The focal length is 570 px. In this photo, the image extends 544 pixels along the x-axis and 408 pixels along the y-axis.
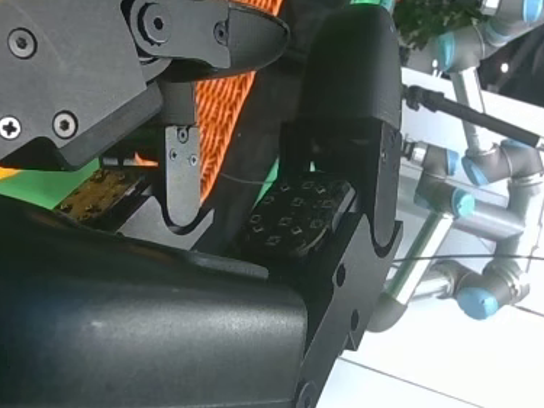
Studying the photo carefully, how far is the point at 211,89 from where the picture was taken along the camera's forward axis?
500 millimetres

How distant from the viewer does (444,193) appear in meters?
1.612

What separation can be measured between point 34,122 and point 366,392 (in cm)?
217.7

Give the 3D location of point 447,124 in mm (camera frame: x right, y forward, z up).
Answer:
(725, 2268, 329)

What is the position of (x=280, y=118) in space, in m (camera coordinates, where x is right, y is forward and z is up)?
(0.016, 0.987, 0.151)

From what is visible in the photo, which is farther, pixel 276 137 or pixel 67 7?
pixel 276 137

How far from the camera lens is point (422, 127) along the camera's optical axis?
2276 millimetres

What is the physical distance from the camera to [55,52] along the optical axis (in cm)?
12.4

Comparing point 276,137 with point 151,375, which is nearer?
point 151,375

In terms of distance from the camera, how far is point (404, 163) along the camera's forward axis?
1.786 meters

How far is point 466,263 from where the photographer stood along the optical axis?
1.919 meters

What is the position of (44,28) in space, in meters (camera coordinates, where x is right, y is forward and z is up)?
(-0.048, 0.121, 0.037)

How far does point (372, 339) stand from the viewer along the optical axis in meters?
2.176

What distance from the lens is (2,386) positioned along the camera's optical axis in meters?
0.076

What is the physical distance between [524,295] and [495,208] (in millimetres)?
297

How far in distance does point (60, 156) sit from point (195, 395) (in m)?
0.064

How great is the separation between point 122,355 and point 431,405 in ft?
7.329

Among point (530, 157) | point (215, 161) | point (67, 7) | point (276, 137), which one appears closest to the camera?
point (67, 7)

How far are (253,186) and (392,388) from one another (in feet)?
4.788

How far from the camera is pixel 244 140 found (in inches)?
38.25

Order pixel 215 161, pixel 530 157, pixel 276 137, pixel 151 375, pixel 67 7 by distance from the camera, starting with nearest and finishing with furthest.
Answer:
pixel 151 375 < pixel 67 7 < pixel 215 161 < pixel 276 137 < pixel 530 157

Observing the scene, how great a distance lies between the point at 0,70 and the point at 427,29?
463.3cm
